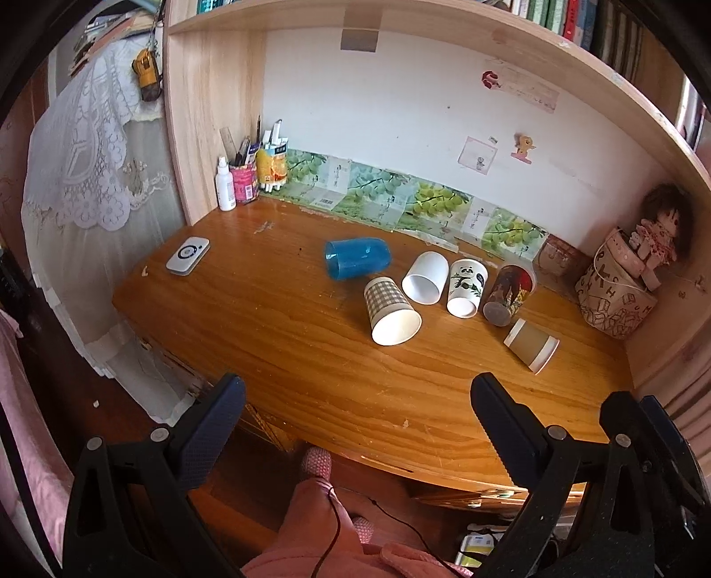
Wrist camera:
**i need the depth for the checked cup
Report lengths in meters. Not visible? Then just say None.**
0.347 m

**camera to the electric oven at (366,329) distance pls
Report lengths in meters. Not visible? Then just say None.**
None

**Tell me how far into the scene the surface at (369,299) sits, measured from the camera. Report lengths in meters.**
0.395 m

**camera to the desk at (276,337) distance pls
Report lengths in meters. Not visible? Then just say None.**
0.374 m

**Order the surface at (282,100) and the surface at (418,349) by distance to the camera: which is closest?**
the surface at (418,349)

